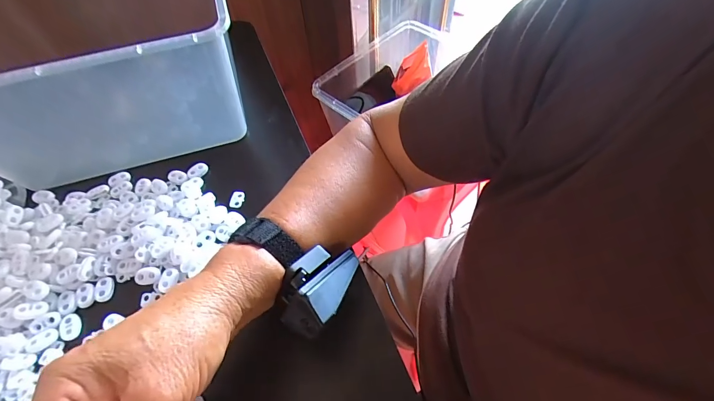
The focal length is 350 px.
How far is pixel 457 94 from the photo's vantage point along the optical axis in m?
0.252

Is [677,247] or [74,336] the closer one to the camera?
[677,247]

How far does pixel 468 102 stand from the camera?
244mm

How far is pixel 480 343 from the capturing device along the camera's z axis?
0.853 ft

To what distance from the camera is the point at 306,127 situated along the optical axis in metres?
1.028

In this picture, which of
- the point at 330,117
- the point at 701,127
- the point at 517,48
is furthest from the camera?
the point at 330,117

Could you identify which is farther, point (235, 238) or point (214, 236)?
point (214, 236)

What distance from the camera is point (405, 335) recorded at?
2.056 feet

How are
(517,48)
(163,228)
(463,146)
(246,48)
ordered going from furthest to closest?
(246,48) > (163,228) > (463,146) > (517,48)

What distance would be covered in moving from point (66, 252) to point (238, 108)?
8.37 inches

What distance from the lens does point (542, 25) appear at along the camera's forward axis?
0.189 m

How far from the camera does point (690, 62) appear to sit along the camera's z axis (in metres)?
0.146

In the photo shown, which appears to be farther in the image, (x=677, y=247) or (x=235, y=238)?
(x=235, y=238)

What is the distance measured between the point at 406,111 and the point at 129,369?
253 millimetres

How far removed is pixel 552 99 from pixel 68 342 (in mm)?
401

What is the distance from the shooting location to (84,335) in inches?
11.74

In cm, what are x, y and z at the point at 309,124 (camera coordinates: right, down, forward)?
(-13.8, -22.1, 102.4)

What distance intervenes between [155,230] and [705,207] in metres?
0.389

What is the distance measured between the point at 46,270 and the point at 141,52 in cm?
21.2

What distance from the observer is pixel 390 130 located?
0.316 meters

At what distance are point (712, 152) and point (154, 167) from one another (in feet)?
1.468

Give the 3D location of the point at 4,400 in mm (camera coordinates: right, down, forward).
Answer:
(-267, 152, 267)

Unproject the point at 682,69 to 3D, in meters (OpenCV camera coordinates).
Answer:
(0.136, -0.055, 0.148)
